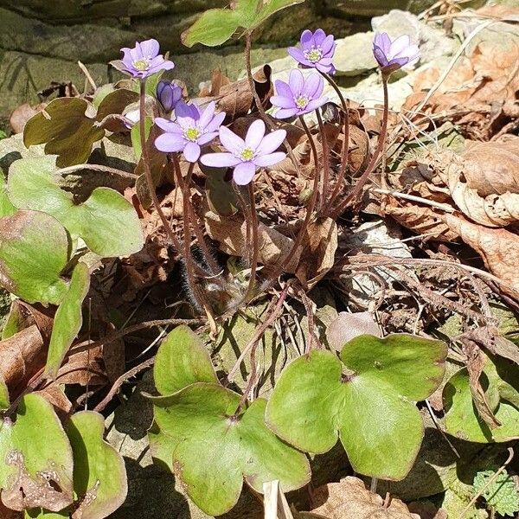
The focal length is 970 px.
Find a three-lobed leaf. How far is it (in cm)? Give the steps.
Position in the image: (214, 430)
Edges: (157, 352), (259, 490)
Size in the image = √((259 − 157)² + (490 − 352)²) = 172 px
True size ≈ 6.9 cm
Distance from the camera = focal length × true size ÷ size in the image = 970 × 6.9 ÷ 172 = 38.9 cm
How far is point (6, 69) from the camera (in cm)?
62.9
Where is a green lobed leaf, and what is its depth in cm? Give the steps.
Position in the image: (361, 401)
Edges: (267, 424), (440, 381)
Size in the image = √((440 − 267)² + (424 − 381)²) = 178 px
True size ≈ 7.2 cm
Distance from the camera = focal length × true size ÷ size in the image = 970 × 7.2 ÷ 178 = 39.2 cm
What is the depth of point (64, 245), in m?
0.401
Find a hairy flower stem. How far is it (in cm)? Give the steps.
Position in the image: (306, 217)
Edges: (266, 290), (301, 115)
Size in the image = √((301 − 266)² + (290 − 115)²) = 178 px
True size ≈ 7.8 cm
Distance from the camera = focal length × true size ÷ size in the image = 970 × 7.8 ÷ 178 = 42.5 cm
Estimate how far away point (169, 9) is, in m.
0.651
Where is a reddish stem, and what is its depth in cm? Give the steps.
Position in the image: (373, 159)
Edges: (336, 216), (387, 78)
Size in the image = √((387 − 336)² + (216 − 78)²) = 147 px
True size ≈ 6.9 cm
Distance from the camera = focal length × true size ÷ size in the image = 970 × 6.9 ÷ 147 = 45.5 cm
